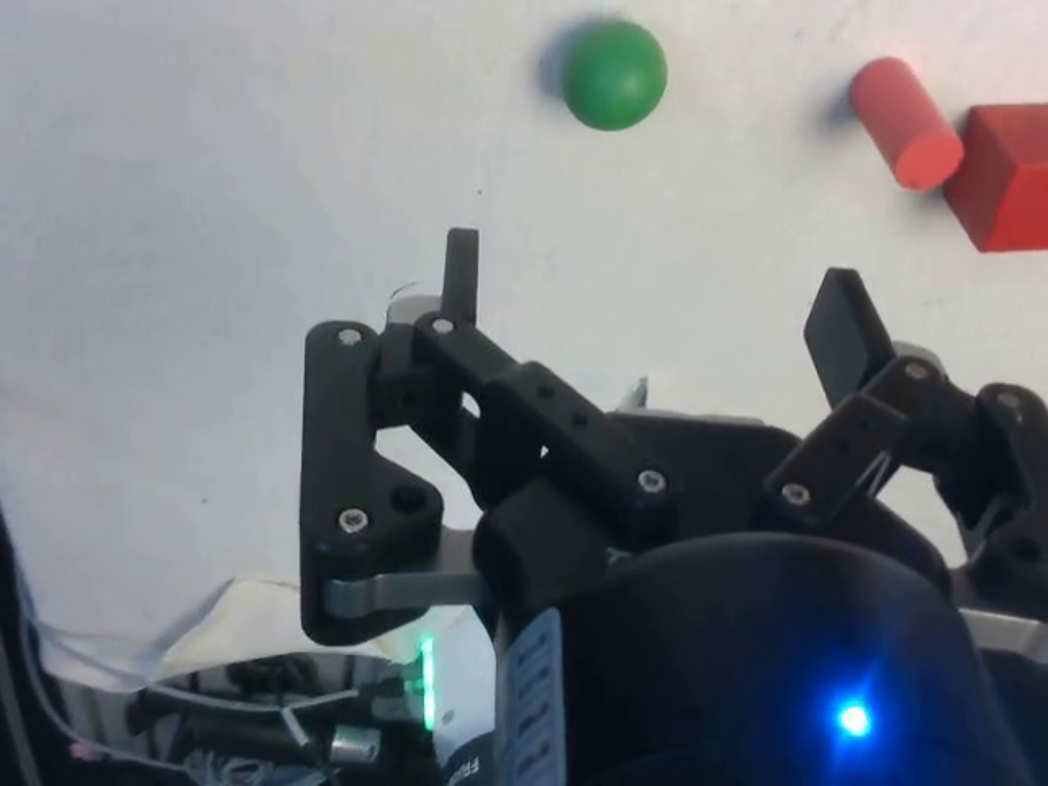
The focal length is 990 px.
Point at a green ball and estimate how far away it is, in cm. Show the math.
Position in the image: (614, 72)
Endpoints: (562, 75), (665, 75)
Span in pixels = 665 − 562 = 103 px
Real span ≈ 4.2 cm
Depth = focal length × real span / span in pixels = 990 × 4.2 / 103 = 40.4 cm
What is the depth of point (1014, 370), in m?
0.612
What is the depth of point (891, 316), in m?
0.567
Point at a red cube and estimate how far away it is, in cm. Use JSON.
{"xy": [1006, 174], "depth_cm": 44.9}
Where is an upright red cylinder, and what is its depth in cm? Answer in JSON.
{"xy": [903, 120], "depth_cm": 42.1}
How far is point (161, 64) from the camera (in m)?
0.422
